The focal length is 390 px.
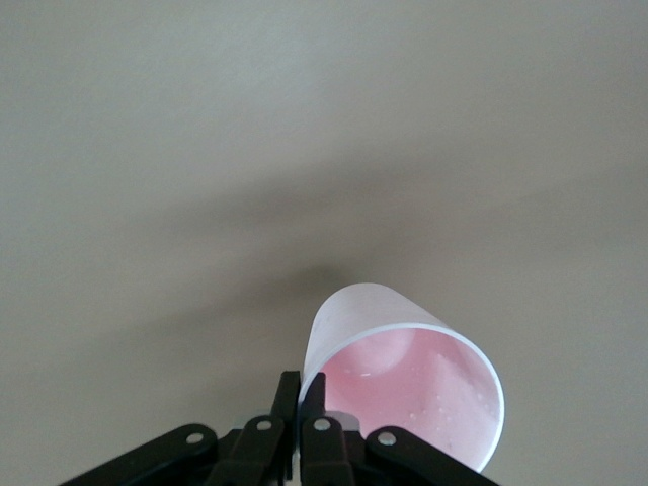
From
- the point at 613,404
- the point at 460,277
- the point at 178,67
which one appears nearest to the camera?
the point at 178,67

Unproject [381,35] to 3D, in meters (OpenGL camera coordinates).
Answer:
(0.040, 0.155, -0.285)

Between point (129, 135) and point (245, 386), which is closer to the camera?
point (129, 135)

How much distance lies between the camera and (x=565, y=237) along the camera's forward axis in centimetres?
35.0

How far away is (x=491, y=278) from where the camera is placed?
356 millimetres

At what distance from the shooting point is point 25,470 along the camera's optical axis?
37.2 cm

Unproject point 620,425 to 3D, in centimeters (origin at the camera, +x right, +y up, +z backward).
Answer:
(32.2, -19.6, -42.7)

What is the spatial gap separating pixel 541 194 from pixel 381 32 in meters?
0.190

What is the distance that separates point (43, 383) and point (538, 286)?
457 millimetres

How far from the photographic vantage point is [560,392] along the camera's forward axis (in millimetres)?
406

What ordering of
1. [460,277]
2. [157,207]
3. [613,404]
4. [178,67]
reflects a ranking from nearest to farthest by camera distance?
[178,67], [157,207], [460,277], [613,404]

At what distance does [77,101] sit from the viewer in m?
0.279

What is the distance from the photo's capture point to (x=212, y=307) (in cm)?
33.8

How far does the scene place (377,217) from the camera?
0.328 metres

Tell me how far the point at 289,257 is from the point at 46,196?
19.2 centimetres

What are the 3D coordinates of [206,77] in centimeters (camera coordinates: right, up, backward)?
(-8.8, 12.3, -28.2)

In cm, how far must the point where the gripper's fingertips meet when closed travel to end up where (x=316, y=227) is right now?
17.9

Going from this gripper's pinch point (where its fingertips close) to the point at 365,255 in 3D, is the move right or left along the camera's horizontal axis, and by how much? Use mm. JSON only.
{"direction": "right", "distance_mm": 43}

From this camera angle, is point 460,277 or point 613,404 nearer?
point 460,277

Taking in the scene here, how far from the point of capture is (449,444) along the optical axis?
16.1cm

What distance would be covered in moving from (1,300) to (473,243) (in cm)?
39.8

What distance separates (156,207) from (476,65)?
0.889ft

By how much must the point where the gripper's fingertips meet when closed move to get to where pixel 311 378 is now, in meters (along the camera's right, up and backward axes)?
(0.005, 0.016, 0.025)

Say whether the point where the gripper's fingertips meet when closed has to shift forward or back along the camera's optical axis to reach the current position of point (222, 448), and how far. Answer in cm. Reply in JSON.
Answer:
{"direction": "back", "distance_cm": 5.0}

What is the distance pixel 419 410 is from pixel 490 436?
0.046 metres

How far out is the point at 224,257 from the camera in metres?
0.326

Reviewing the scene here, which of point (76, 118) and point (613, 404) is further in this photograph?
point (613, 404)
